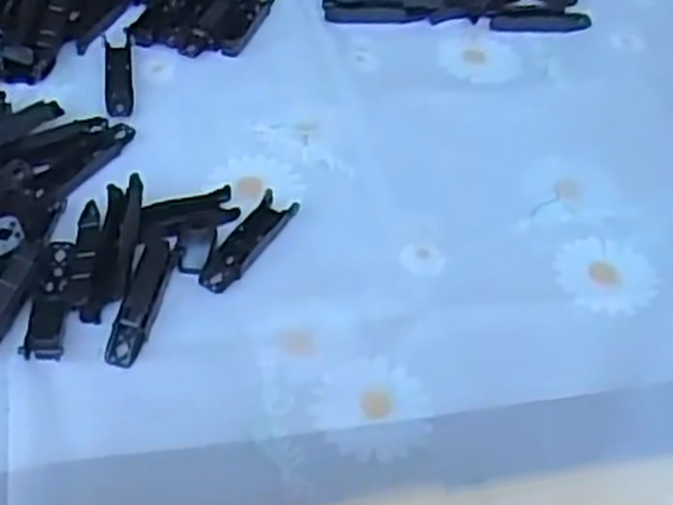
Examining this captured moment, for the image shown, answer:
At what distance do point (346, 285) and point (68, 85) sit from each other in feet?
0.66

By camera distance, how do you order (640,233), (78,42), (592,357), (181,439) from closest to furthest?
(181,439) → (592,357) → (640,233) → (78,42)

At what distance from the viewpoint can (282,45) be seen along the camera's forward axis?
1.750 feet

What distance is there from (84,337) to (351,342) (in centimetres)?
11.7

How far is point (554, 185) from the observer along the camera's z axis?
48.9cm

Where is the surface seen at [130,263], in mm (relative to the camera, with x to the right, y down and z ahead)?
(-93, 5, 407)

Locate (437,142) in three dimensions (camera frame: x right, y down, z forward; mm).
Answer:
(54, -59, 498)

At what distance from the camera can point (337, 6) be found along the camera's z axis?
0.57 metres

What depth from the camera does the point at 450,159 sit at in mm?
491

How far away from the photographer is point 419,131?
0.50 meters

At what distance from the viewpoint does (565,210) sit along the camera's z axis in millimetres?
477

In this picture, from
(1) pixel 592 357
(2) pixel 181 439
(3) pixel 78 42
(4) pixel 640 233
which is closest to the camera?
(2) pixel 181 439

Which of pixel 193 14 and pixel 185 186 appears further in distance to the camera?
pixel 193 14

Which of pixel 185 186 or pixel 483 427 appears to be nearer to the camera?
pixel 483 427

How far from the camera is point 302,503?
0.36 meters

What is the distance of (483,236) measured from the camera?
1.498 ft

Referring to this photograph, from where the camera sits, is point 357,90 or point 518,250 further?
point 357,90

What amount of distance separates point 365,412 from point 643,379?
0.12 m

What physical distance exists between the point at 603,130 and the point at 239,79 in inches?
8.04

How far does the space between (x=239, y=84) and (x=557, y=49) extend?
0.20 meters

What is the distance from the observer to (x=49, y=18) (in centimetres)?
50.2

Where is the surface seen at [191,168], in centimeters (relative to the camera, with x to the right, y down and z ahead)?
(-7.5, -4.3, 46.6)

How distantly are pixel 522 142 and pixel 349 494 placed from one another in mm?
236
